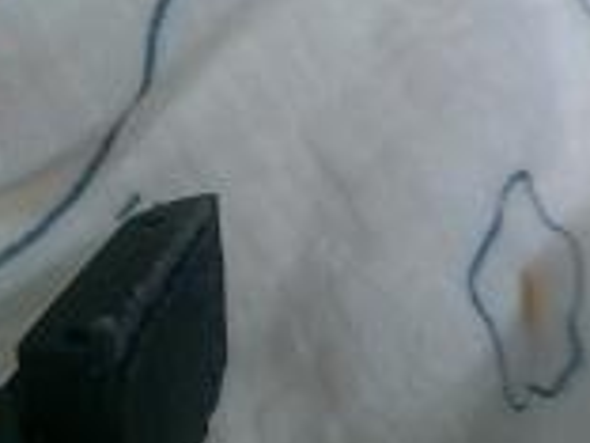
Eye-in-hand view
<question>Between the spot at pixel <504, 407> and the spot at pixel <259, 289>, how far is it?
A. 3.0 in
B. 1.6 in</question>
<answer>B.</answer>
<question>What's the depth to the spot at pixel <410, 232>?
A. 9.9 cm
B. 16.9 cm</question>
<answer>A.</answer>
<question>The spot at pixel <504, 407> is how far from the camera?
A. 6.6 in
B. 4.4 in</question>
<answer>B.</answer>
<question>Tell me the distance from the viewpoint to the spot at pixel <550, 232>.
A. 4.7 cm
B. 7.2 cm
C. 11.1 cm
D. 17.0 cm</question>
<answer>C.</answer>
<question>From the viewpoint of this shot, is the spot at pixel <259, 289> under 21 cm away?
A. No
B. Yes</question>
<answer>B.</answer>
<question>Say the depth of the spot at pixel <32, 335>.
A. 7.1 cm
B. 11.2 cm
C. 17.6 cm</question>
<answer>A.</answer>
